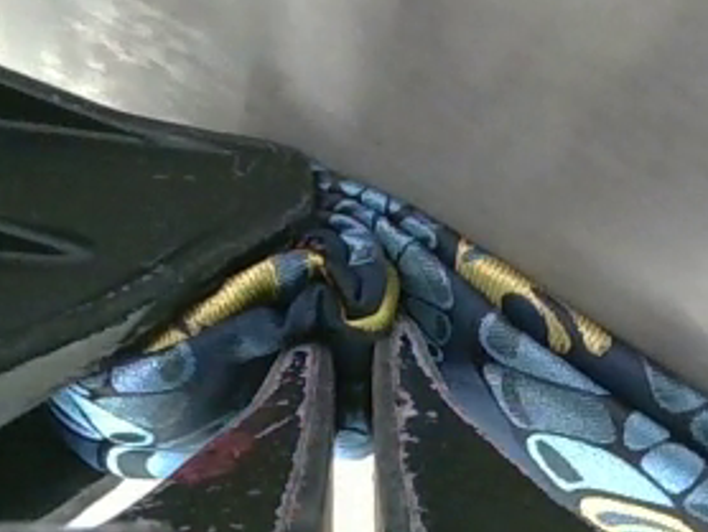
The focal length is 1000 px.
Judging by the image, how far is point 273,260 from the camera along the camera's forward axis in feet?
0.441

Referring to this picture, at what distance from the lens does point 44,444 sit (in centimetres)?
14.4

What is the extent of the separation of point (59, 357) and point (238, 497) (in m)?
0.043

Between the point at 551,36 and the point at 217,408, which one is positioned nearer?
the point at 551,36

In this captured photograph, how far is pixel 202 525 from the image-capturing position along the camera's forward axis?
7.8 cm

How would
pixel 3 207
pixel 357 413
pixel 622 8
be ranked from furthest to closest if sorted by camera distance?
1. pixel 357 413
2. pixel 3 207
3. pixel 622 8

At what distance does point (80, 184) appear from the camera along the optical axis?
0.128 meters

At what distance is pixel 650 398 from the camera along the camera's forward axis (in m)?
0.131

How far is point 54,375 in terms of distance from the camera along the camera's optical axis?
0.122 meters

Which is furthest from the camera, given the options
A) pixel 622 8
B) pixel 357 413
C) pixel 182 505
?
pixel 357 413

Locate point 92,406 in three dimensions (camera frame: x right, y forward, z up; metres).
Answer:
(-0.034, 0.131, -0.018)

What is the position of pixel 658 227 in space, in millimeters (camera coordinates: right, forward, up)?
(37, 119, 5)

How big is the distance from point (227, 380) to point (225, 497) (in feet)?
0.170

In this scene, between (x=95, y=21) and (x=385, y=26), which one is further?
(x=95, y=21)

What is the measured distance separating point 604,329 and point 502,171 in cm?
2.6

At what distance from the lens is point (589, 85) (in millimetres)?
112

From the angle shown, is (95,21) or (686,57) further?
(95,21)

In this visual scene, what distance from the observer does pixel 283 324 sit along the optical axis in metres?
0.136

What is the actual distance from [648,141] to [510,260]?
0.101 ft

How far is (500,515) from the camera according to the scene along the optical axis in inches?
3.18

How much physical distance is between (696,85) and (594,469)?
55mm

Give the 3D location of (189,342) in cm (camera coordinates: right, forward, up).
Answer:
(-2.1, 12.9, -1.0)

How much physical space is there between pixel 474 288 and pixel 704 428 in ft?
0.114
